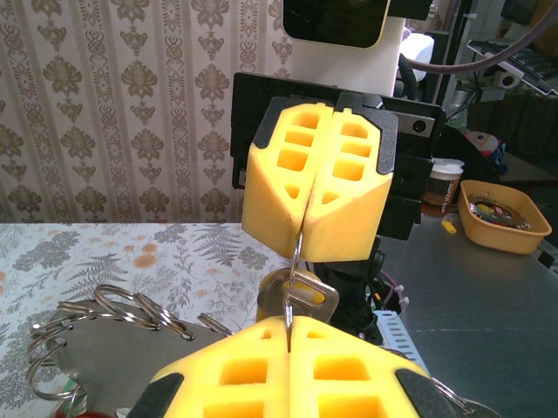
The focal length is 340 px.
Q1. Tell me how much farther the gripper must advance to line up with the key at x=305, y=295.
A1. Around 19mm to go.

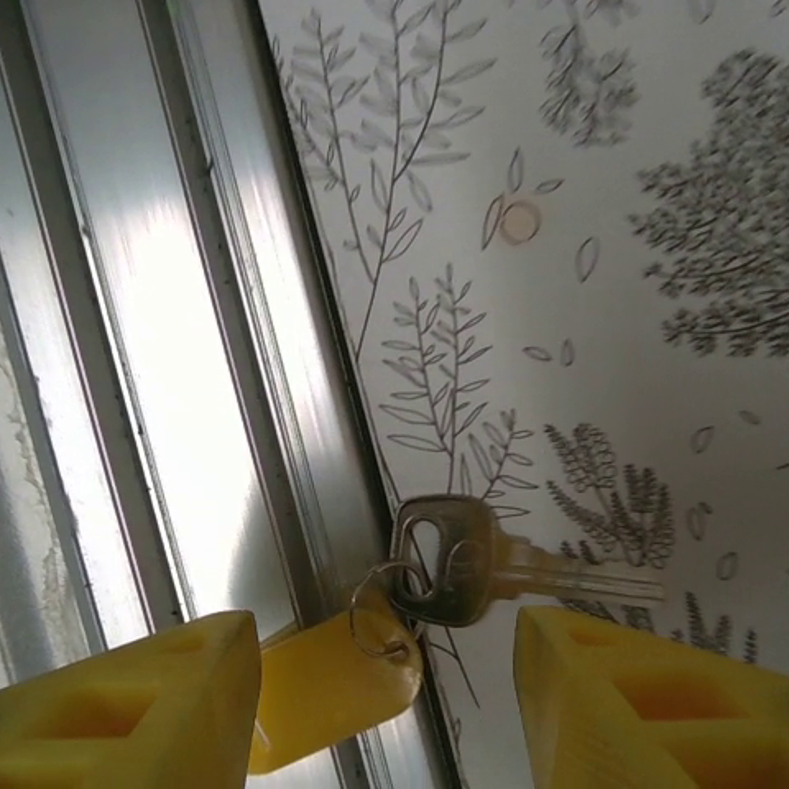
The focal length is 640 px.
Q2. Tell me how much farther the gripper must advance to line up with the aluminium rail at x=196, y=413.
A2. Around 43mm to go.

